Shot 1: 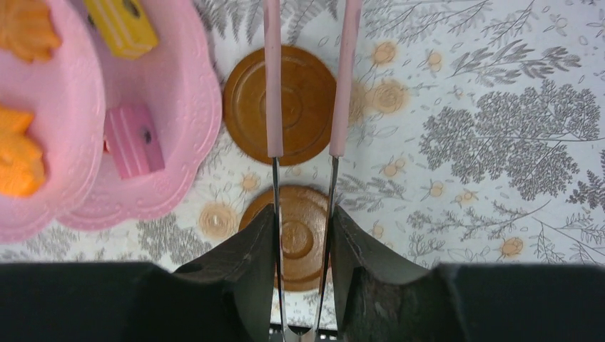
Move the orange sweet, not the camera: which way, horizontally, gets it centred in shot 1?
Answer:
right
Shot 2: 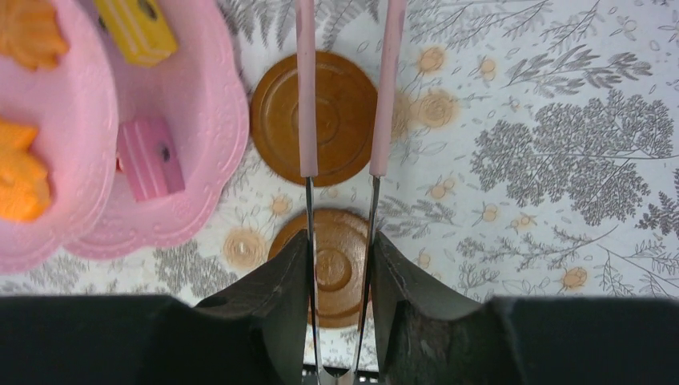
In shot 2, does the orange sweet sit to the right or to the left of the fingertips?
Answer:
left
